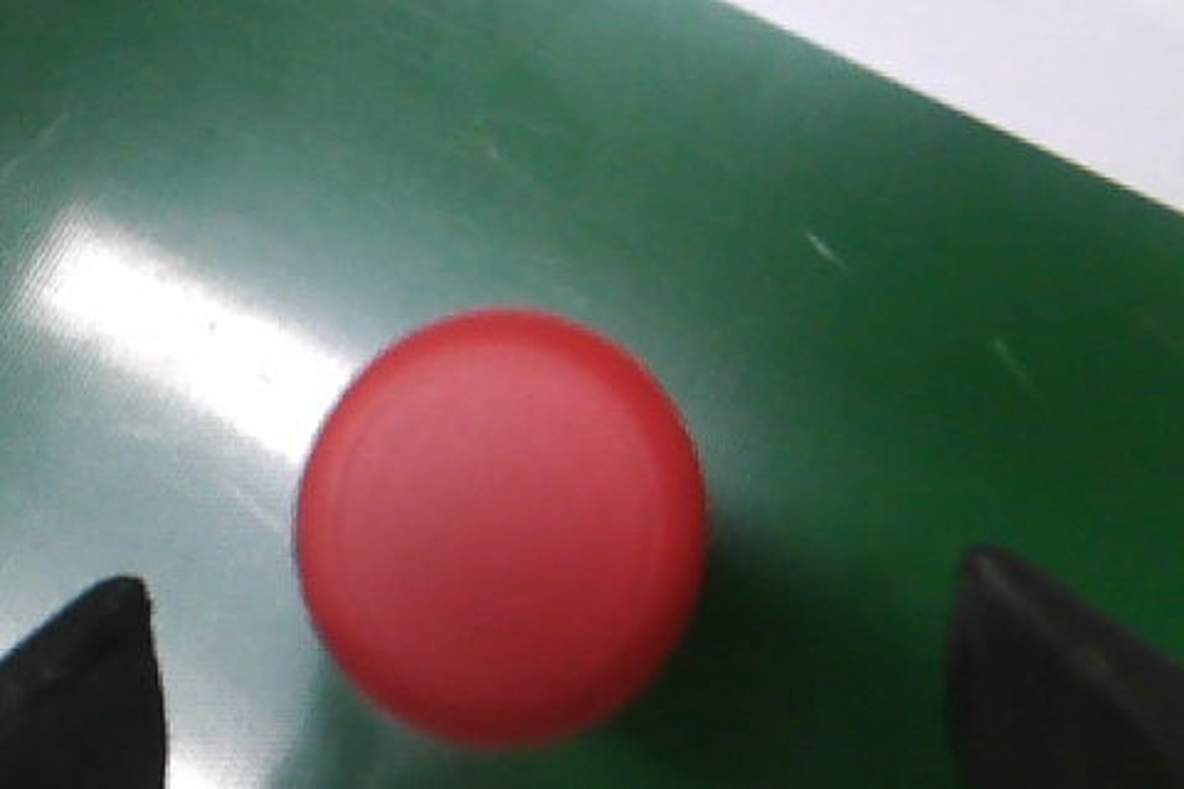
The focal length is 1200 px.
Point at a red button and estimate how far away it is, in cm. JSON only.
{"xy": [499, 521], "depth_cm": 10.9}
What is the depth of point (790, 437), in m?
0.19
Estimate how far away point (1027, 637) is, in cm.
9.9
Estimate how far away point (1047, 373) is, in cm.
18.6
